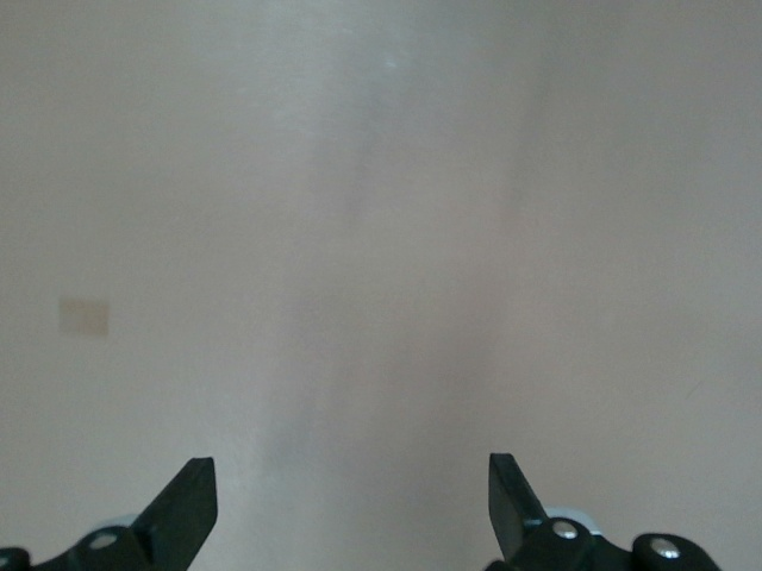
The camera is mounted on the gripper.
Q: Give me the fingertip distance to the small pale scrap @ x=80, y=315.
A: Something like 8.7 in.
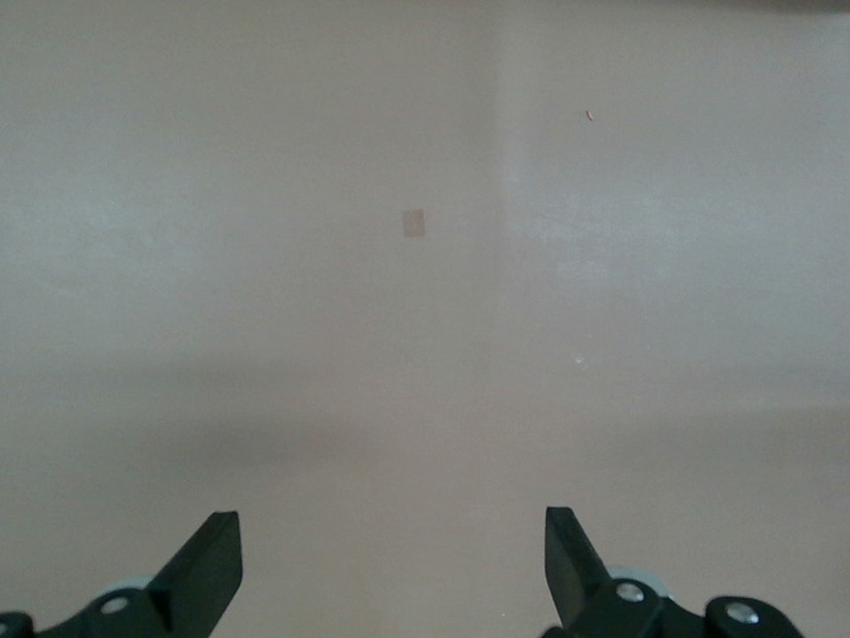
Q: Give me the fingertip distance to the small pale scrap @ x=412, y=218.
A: Something like 17.5 in.
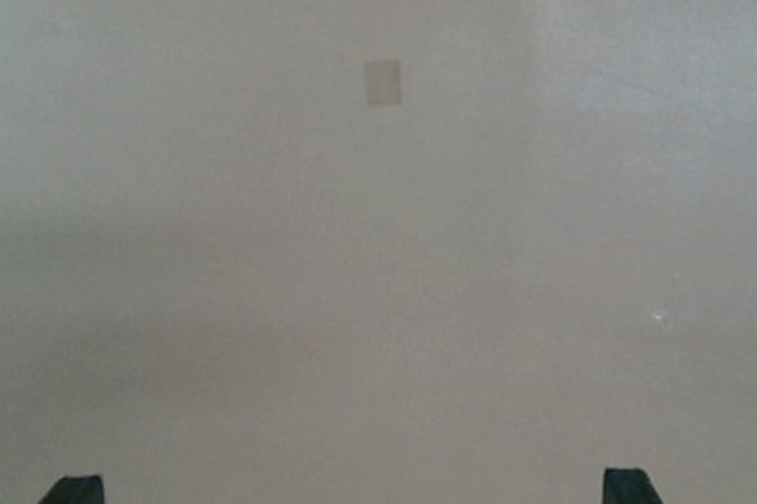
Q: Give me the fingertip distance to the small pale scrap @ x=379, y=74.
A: Something like 16.1 in.
